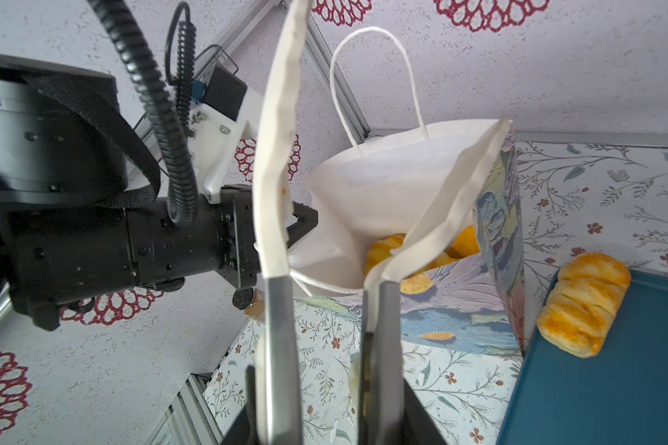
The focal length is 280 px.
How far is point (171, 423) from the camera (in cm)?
60.6
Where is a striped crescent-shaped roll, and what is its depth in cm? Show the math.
Pixel: (579, 310)
Edges: (562, 349), (606, 254)
Apparent span = sqrt((606 - 562)**2 + (349 - 254)**2) = 105 px
Physical span ~ 11.3 cm
Depth = focal length * physical span / apparent span = 280 * 11.3 / 105 = 30.1 cm
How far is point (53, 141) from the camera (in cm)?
12.5
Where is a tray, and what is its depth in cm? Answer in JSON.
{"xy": [630, 417], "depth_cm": 27.7}
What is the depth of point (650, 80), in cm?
37.9
